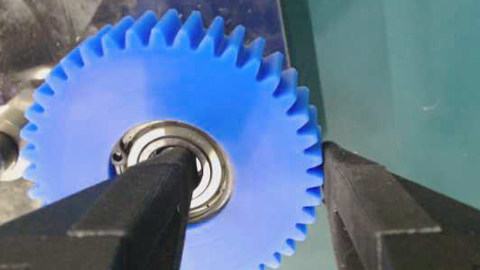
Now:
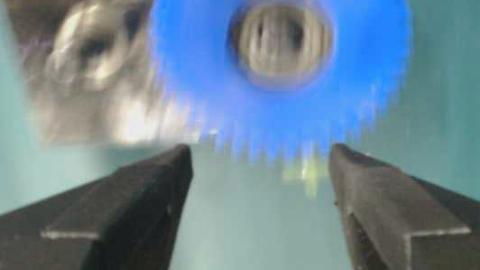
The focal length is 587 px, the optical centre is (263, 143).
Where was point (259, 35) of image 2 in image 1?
hidden
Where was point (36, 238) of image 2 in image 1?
on the gripper
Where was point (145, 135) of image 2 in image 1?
hidden
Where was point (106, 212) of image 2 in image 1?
on the gripper
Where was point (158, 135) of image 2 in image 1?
hidden
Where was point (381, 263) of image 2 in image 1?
on the gripper
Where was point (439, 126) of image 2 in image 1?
hidden
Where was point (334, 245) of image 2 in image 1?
out of view
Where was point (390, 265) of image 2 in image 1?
on the gripper
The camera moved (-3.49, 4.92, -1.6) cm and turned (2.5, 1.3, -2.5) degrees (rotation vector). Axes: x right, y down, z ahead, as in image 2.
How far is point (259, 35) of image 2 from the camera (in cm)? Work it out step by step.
Match in image 1: hidden, so can't triangulate
Depth ≈ 19.6 cm
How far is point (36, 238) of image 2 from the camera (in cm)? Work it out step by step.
Match in image 1: it moves with the camera, so can't triangulate
Depth ≈ 8.8 cm
